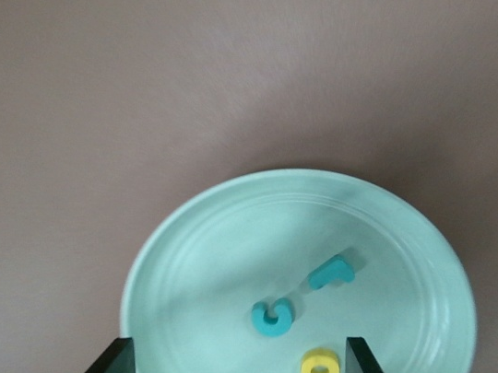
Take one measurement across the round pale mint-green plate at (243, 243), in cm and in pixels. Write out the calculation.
True span ~ 18.8 cm
Edge pixels: (123, 298), (472, 298)
Apparent span = 472 - 123 = 349 px
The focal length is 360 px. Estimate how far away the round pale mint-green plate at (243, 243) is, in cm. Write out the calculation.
Distance = focal length * true span / apparent span = 360 * 18.8 / 349 = 19.4 cm
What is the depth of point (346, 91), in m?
0.191
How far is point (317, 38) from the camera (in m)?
0.186
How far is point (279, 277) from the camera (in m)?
0.214
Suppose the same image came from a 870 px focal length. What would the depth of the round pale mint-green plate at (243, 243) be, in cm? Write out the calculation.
Distance = focal length * true span / apparent span = 870 * 18.8 / 349 = 46.9 cm
